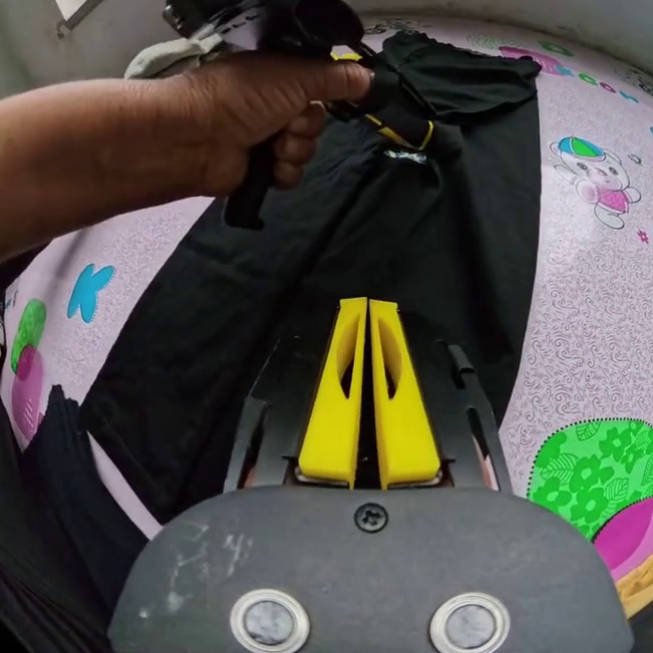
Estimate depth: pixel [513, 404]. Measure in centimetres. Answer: Close to 13.8 cm.
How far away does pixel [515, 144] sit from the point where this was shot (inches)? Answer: 7.4 in from the camera.
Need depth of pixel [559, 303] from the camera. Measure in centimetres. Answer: I'd estimate 14.6 cm.
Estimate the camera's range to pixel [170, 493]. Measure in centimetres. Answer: 16.8 cm.
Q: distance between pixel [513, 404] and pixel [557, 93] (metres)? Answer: Straight line: 0.417 m.
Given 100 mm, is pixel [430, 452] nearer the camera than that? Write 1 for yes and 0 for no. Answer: 1
